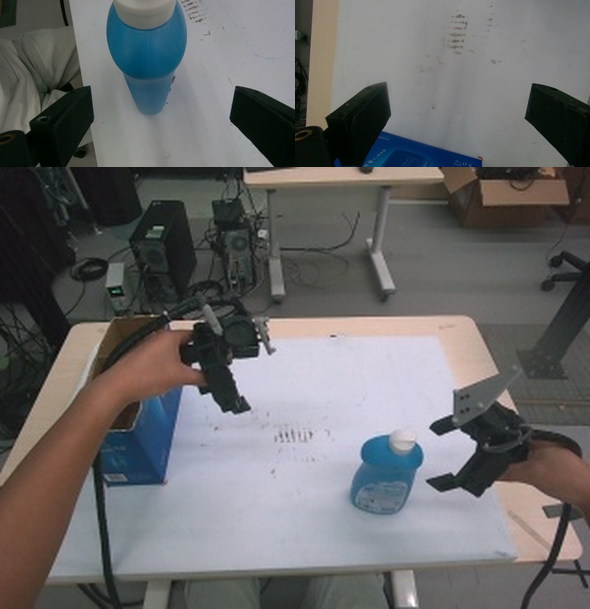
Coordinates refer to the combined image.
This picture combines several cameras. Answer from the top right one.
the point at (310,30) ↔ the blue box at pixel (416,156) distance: 143 cm.
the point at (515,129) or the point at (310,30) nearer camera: The point at (515,129).
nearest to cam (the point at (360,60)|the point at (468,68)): The point at (468,68).
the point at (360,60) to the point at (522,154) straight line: 37 cm.
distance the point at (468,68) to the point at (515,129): 14 cm.
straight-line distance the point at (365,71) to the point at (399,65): 8 cm.
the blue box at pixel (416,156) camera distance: 27 cm.
